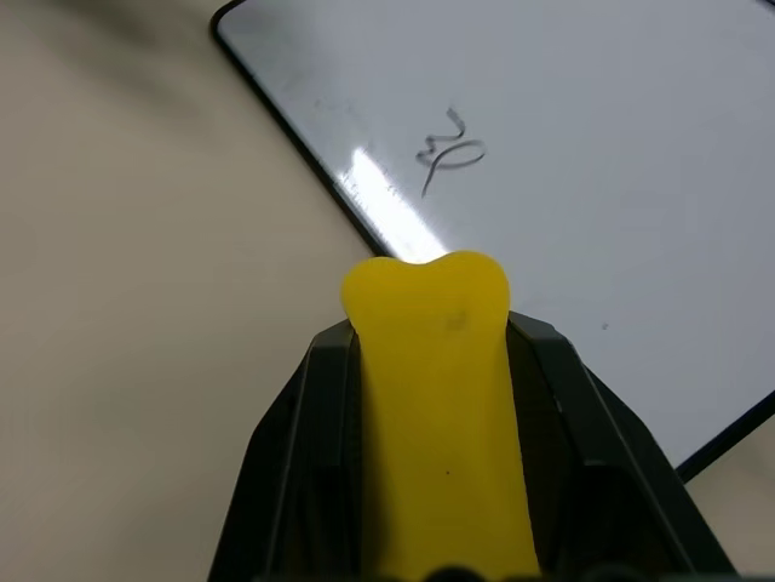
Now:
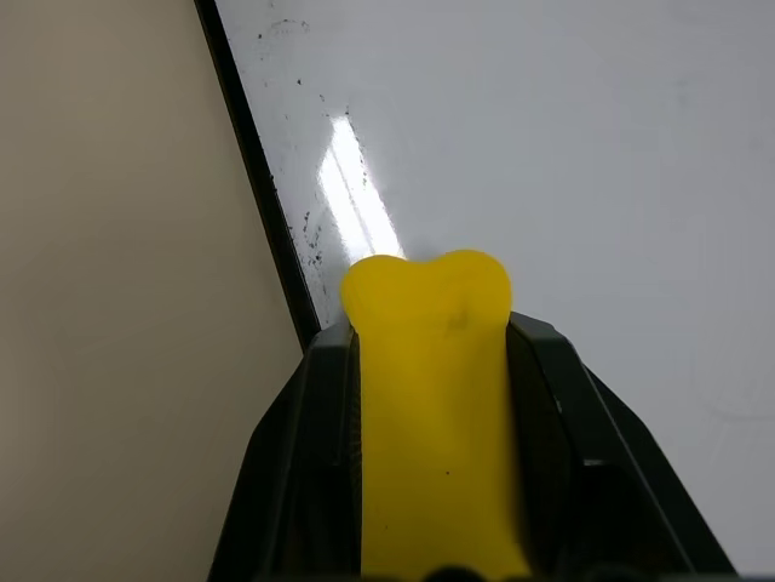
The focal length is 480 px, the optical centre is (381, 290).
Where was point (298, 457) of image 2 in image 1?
on the gripper
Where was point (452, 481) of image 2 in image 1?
moved
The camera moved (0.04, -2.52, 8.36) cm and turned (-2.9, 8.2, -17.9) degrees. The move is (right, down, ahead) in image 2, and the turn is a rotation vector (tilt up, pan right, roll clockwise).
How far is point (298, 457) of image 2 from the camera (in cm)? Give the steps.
Same point in image 1: it moves with the camera, so can't triangulate
Depth by eye ≈ 6.1 cm
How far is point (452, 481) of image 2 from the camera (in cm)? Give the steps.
Same point in image 1: it moved, so can't triangulate
Depth by eye ≈ 7.8 cm
